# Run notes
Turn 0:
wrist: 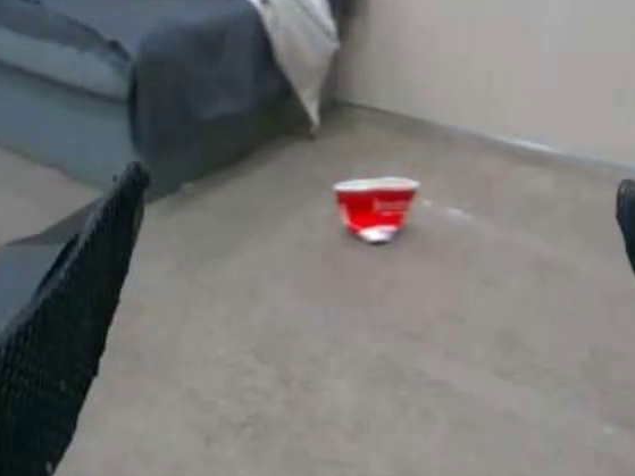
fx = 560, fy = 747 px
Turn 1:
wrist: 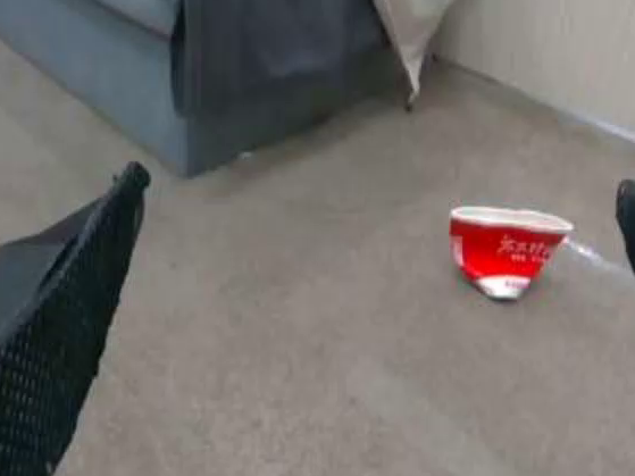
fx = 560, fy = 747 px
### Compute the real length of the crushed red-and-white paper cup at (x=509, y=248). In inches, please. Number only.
5.2

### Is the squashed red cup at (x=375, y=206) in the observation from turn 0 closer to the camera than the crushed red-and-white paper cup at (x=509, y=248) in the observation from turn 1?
Nope.

